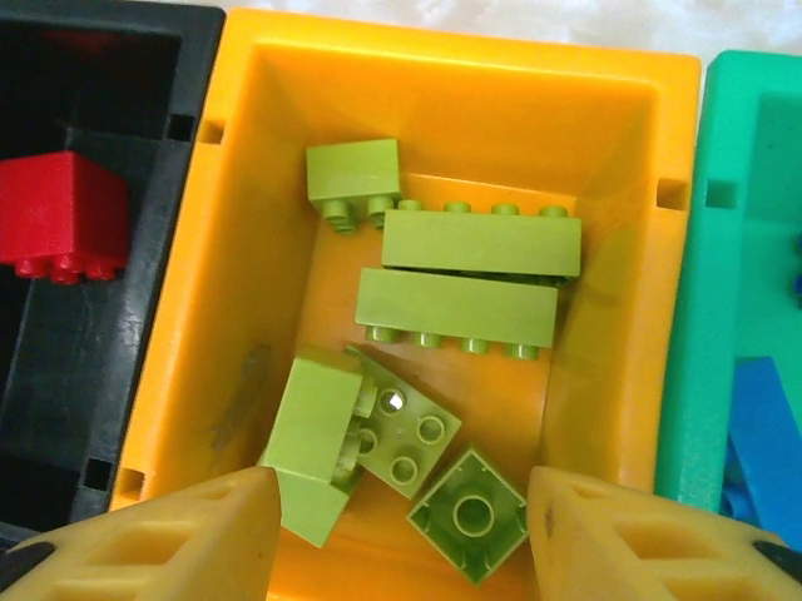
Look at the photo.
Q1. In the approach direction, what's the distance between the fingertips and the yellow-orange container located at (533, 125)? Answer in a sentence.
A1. For the fingertips to be even with the yellow-orange container, the arm must advance 7.7 centimetres.

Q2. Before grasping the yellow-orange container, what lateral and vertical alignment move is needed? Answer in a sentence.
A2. You point straight at the yellow-orange container after moving 3.7 centimetres to the right and 5.8 centimetres up.

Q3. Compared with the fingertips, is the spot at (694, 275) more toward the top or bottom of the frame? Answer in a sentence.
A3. The spot at (694, 275) is closer to the top edge than the fingertips.

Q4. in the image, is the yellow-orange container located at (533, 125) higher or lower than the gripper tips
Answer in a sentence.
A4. The yellow-orange container located at (533, 125) is higher in the image.

